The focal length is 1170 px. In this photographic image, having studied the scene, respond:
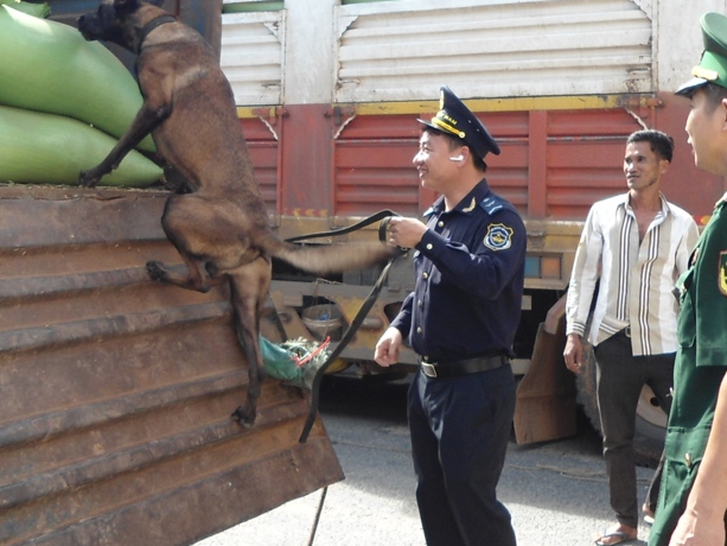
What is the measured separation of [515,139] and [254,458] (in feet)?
10.5

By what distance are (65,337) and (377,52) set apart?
3920 millimetres

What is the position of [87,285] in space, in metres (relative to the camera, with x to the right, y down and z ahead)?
(-0.68, 0.03, 2.86)

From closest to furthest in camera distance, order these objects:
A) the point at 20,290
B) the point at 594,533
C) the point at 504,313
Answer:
the point at 20,290 < the point at 504,313 < the point at 594,533

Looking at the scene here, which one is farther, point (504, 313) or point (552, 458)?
point (552, 458)

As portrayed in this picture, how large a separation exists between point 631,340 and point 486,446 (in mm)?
1543

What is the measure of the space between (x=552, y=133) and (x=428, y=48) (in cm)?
83

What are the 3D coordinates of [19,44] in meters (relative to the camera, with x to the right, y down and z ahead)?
(-0.95, -0.63, 3.20)

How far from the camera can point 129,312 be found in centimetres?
296

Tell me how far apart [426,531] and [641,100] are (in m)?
2.81

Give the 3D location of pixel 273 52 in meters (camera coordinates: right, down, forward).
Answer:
(-0.52, -1.25, 6.64)

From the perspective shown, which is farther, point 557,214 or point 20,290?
point 557,214

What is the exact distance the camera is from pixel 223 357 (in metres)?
3.23

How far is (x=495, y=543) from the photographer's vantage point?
3.38 metres

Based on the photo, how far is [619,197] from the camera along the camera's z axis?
4970 mm

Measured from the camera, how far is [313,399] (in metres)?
3.36

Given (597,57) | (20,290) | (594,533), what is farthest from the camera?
(597,57)

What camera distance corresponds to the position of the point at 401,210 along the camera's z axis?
6.35 metres

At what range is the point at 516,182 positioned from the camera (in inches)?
234

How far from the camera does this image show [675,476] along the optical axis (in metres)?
2.08

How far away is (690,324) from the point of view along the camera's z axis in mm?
2082

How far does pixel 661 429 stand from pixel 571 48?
1.92m
